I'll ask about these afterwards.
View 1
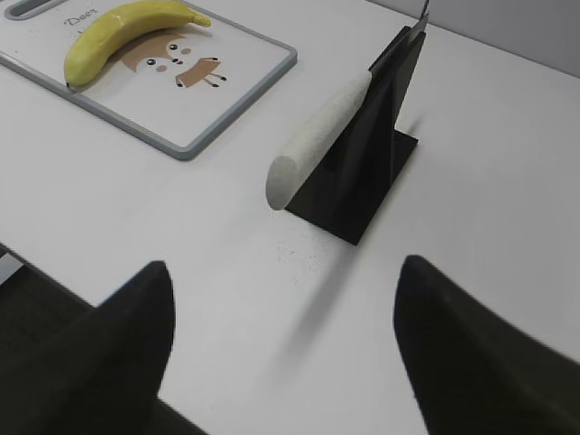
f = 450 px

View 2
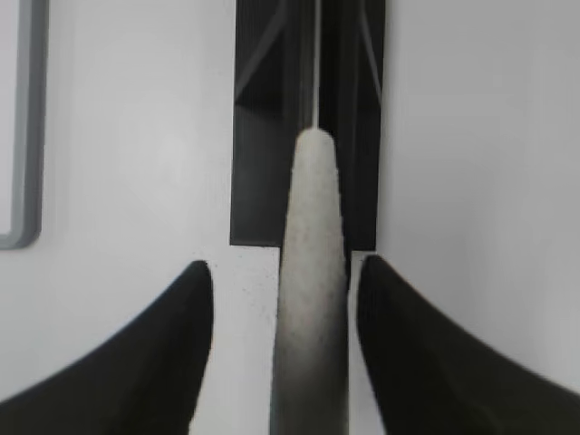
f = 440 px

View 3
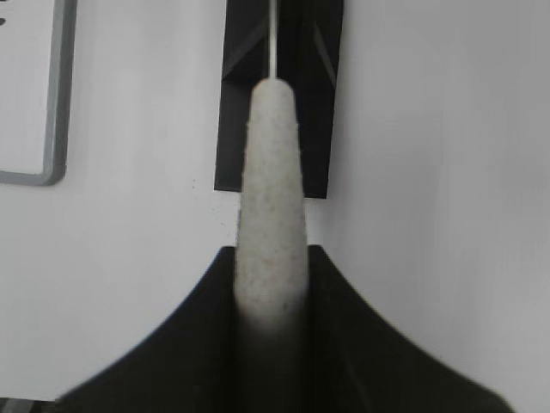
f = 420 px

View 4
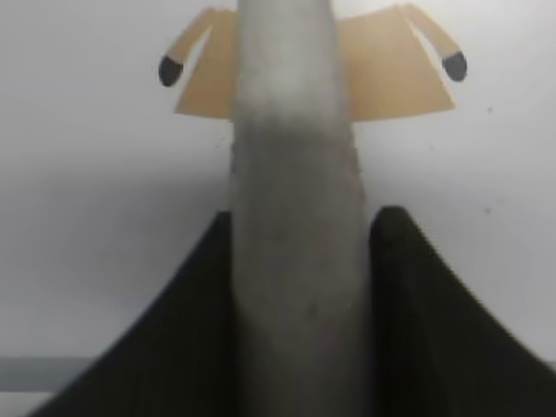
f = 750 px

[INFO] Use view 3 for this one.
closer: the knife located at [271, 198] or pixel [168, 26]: The knife located at [271, 198].
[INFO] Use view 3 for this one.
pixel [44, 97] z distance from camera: 28 centimetres.
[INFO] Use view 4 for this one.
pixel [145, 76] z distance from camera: 16 centimetres.
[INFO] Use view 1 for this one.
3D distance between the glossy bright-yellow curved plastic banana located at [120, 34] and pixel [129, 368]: 49 centimetres.
